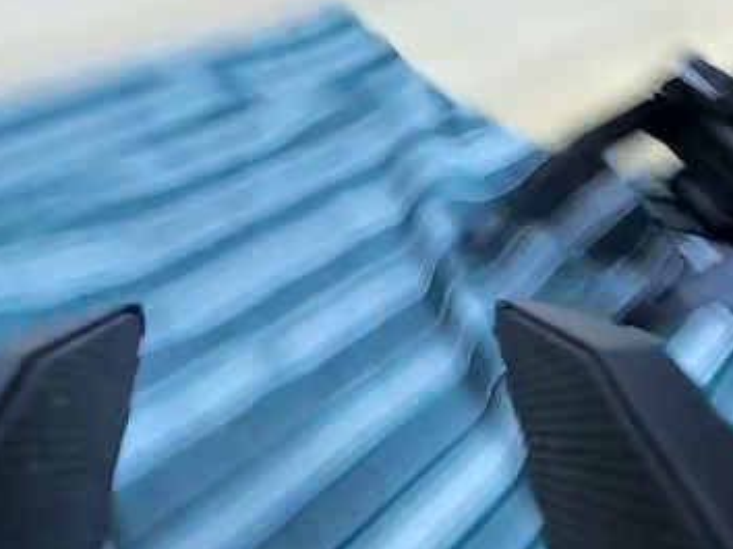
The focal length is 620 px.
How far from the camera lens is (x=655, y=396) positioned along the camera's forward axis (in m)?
0.070

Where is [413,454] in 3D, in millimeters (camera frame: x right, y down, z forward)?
(15, 59, 208)

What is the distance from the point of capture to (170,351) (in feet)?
0.660

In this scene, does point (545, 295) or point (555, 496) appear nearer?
point (555, 496)

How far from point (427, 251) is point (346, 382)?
72 millimetres

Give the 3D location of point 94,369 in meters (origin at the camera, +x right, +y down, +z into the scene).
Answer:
(-0.037, 0.013, 0.080)

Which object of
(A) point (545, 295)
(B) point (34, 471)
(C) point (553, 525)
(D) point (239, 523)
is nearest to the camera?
(B) point (34, 471)

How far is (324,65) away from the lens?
32.5 cm

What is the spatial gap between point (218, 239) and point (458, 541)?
134 mm

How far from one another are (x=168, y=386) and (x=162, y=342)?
1.6 cm

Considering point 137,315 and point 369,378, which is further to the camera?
point 369,378

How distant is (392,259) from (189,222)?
8.3 centimetres

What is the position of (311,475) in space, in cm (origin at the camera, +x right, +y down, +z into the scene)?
(-1.7, 6.3, 19.3)

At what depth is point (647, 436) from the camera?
66 mm

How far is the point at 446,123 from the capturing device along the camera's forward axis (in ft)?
1.044

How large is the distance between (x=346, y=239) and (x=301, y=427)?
86 mm

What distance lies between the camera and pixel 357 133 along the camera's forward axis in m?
0.297

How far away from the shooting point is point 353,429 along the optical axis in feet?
0.679

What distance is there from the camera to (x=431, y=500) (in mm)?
201

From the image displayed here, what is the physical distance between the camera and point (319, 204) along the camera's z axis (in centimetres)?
26.5

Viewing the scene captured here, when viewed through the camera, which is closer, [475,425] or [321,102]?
[475,425]

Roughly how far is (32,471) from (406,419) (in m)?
0.163

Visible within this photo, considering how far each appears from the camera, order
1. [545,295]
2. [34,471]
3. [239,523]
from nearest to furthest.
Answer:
[34,471], [239,523], [545,295]
